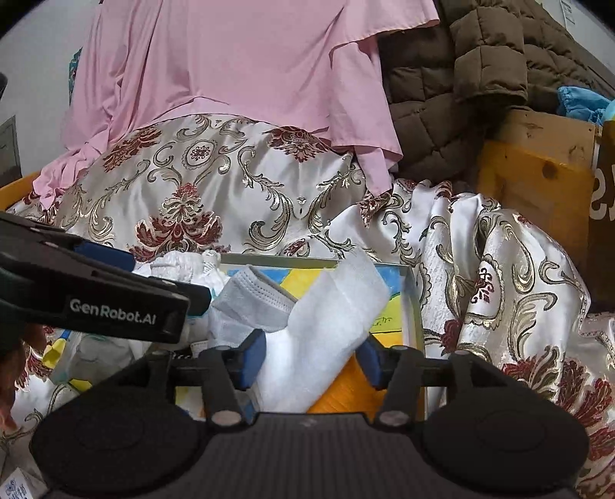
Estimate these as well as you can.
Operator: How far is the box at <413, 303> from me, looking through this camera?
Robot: 264 millimeters
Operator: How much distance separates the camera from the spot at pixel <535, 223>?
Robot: 305 millimeters
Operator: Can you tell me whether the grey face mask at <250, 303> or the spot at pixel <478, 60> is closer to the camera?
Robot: The grey face mask at <250, 303>
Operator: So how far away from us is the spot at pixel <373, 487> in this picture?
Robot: 37 millimeters
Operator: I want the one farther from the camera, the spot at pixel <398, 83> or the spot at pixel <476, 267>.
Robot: The spot at pixel <398, 83>
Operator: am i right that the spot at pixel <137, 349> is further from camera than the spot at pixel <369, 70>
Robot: No
